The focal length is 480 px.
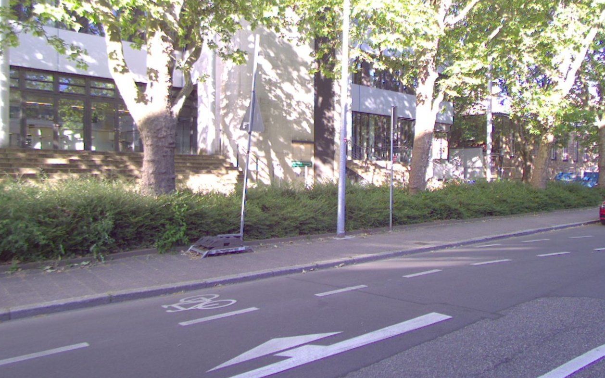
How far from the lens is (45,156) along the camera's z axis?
582 inches

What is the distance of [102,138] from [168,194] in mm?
16492

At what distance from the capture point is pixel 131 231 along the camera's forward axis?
829 centimetres

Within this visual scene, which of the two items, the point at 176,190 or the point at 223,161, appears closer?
the point at 176,190

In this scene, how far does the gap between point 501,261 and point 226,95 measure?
550 inches

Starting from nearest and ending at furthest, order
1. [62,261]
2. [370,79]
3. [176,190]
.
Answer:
[62,261] < [176,190] < [370,79]

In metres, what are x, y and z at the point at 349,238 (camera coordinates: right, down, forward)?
(1.08, 1.10, 11.09)

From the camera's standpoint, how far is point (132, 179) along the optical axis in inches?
396

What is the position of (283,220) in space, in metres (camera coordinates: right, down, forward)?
(-0.44, 0.66, 10.75)

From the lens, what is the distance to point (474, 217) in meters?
15.8

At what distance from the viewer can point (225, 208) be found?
9.92 metres

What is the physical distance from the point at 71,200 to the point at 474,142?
161 feet

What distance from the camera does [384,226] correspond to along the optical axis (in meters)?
12.7

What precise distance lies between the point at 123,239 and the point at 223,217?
204 cm

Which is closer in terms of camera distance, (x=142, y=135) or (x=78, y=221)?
(x=78, y=221)

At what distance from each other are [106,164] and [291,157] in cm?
816

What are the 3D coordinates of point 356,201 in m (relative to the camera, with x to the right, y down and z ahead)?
(1.46, 0.32, 13.02)

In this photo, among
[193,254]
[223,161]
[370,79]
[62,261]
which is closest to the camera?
[62,261]

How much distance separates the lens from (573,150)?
202 feet

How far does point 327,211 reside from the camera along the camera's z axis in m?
12.0

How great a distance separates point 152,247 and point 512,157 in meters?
49.3

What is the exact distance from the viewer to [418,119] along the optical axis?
14828 mm
